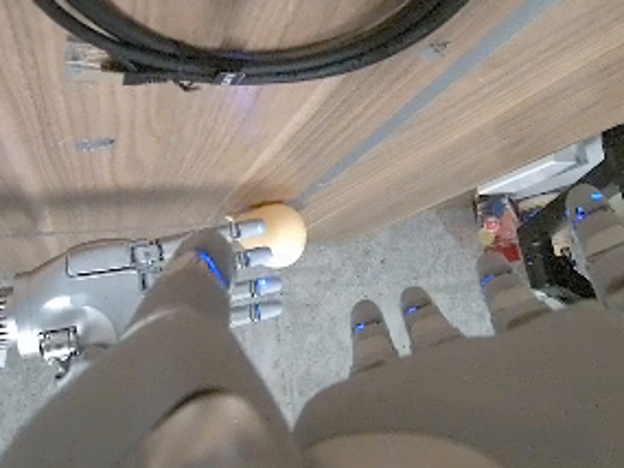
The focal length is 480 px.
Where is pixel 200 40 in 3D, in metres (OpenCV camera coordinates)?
(-0.051, -0.083, 0.228)

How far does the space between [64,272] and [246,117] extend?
0.643 feet

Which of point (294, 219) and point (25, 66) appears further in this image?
point (294, 219)

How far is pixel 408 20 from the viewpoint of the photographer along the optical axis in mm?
219

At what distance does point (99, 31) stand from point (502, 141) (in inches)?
14.62

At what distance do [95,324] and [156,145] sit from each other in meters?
0.15

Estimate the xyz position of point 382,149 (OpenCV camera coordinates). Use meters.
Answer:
(0.064, -0.070, 0.430)

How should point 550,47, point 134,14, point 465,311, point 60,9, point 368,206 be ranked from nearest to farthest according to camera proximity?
1. point 60,9
2. point 134,14
3. point 550,47
4. point 368,206
5. point 465,311

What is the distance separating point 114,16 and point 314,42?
0.303 feet

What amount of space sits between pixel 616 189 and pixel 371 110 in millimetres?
366

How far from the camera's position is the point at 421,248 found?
1.05 metres

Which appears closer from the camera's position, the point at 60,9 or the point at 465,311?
the point at 60,9

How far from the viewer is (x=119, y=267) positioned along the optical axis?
1.336 feet

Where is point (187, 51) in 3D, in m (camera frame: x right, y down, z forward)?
(-0.057, -0.079, 0.229)

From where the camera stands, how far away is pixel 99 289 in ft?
1.31

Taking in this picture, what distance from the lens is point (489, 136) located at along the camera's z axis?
43.6 centimetres

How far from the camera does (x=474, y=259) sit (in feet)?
3.62

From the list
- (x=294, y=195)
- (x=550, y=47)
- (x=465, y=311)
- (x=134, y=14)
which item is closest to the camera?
(x=134, y=14)

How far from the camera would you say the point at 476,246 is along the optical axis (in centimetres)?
111.5

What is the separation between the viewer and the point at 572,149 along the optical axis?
1.885 feet

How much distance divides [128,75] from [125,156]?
14.8cm

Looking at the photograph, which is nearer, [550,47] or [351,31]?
[351,31]

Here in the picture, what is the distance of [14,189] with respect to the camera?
394 millimetres
